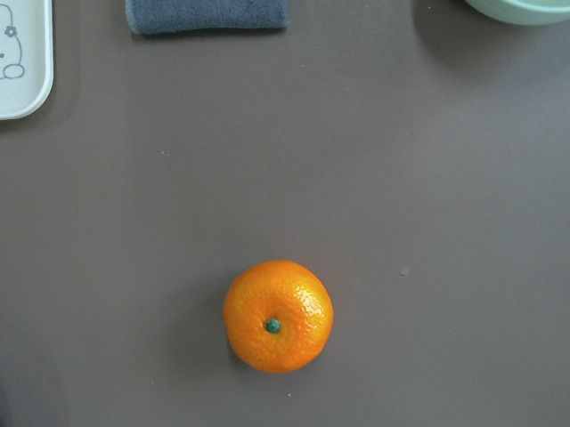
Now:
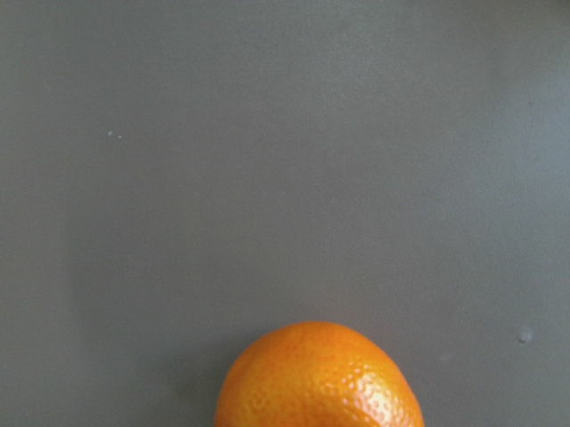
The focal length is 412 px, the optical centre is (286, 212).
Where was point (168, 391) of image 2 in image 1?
[198, 302]
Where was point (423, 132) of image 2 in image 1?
[347, 151]
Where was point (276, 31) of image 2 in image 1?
[260, 90]
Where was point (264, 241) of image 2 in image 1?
[253, 216]
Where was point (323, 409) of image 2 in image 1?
[275, 296]
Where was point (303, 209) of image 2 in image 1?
[275, 197]
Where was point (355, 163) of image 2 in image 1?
[307, 170]
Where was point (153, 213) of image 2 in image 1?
[188, 200]
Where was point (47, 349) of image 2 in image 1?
[128, 278]
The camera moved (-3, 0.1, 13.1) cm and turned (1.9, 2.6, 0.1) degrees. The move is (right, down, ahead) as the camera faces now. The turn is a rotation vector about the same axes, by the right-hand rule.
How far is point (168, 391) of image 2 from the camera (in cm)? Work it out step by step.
Match in image 1: (198, 302)
Lens distortion: small
With the camera's turn undone = (198, 302) rotated by (-1.9, -2.6, -0.1) degrees = (178, 318)
Parallax in y = 318 - 391 = -73 px
Pixels from centre = 318 - 212 = 106 px
Depth = (focal length * move down - pixels from centre * move ahead) / parallax = (412 * 0.1 - 106 * 13.1) / (-73) = (41.2 - 1388.6) / (-73) = -1347.4 / (-73) = 18.5 cm
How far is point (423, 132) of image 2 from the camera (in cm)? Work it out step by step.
Match in image 1: (347, 151)
Lens distortion: small
With the camera's turn undone = (347, 151) rotated by (-1.9, -2.6, -0.1) degrees = (328, 165)
Parallax in x = 328 - 423 = -95 px
Pixels from centre = 328 - 286 = 42 px
Depth = (focal length * move right - pixels from centre * move ahead) / parallax = (412 * (-3) - 42 * 13.1) / (-95) = (-1236 - 550.2) / (-95) = -1786.2 / (-95) = 18.8 cm
